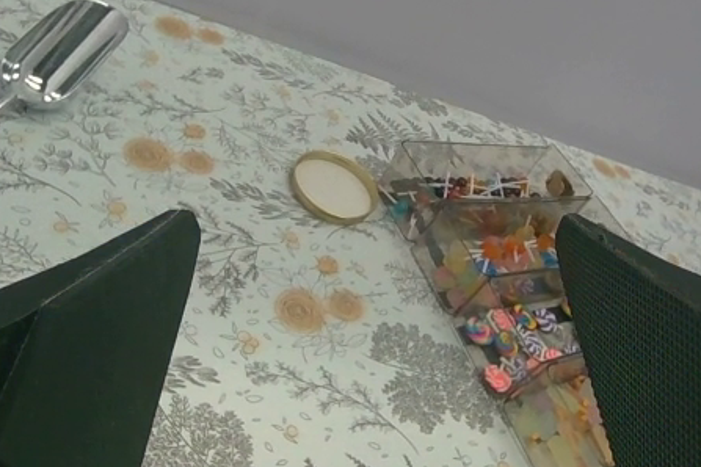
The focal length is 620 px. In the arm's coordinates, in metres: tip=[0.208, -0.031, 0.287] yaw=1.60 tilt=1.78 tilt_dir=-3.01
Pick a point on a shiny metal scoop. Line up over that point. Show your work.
Shiny metal scoop: at (65, 47)
Spot straight below the gripper: below the image
Gap right in the image ≈ -0.168 m
Gap up in the image ≈ 0.334 m
Image right, in the arm's axes = (cos(yaw), sin(yaw)) = (cos(1.60), sin(1.60)) = (-0.029, 1.000)
Image up, in the arm's axes = (-sin(yaw), cos(yaw)) = (-1.000, -0.029)
Move = gap right * image right + gap up * image up = -0.168 * (-0.029, 1.000) + 0.334 * (-1.000, -0.029) = (-0.329, -0.178) m
New position = tip + move = (0.208, -0.031) + (-0.329, -0.178) = (-0.121, -0.209) m
Length of the move = sqrt((-0.329)^2 + (-0.178)^2) = 0.374 m
Lined up before moving (within 0.02 m)? 0.374 >= 0.02, so no
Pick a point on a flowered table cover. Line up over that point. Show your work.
Flowered table cover: at (322, 400)
Spot straight below the gripper: below the image
Gap right in the image ≈ 0.095 m
Gap up in the image ≈ 0.124 m
Image right, in the arm's axes = (cos(yaw), sin(yaw)) = (cos(1.60), sin(1.60)) = (-0.029, 1.000)
Image up, in the arm's axes = (-sin(yaw), cos(yaw)) = (-1.000, -0.029)
Move = gap right * image right + gap up * image up = 0.095 * (-0.029, 1.000) + 0.124 * (-1.000, -0.029) = (-0.127, 0.091) m
New position = tip + move = (0.208, -0.031) + (-0.127, 0.091) = (0.081, 0.060) m
Length of the move = sqrt((-0.127)^2 + 0.091^2) = 0.156 m
Lined up before moving (within 0.02 m)? 0.156 >= 0.02, so no
